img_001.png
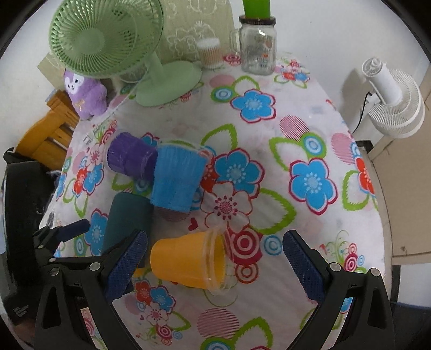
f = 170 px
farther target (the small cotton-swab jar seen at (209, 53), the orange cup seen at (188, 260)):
small cotton-swab jar
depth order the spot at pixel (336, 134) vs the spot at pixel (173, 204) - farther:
spot at pixel (336, 134)
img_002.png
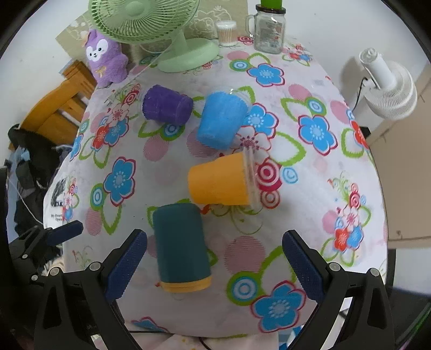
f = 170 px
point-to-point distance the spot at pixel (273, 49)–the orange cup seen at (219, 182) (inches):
15.5
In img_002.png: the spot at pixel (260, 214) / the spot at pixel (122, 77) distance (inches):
21.0
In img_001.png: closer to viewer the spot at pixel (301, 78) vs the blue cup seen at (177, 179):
blue cup seen at (177, 179)
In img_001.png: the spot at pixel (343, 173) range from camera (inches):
8.1
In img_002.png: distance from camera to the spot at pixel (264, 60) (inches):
12.4
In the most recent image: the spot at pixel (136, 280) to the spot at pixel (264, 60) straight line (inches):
21.7
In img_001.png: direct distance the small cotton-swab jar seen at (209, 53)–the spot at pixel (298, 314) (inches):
20.6
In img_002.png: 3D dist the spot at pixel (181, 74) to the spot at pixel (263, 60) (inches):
8.2
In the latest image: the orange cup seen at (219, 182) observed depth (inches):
7.4
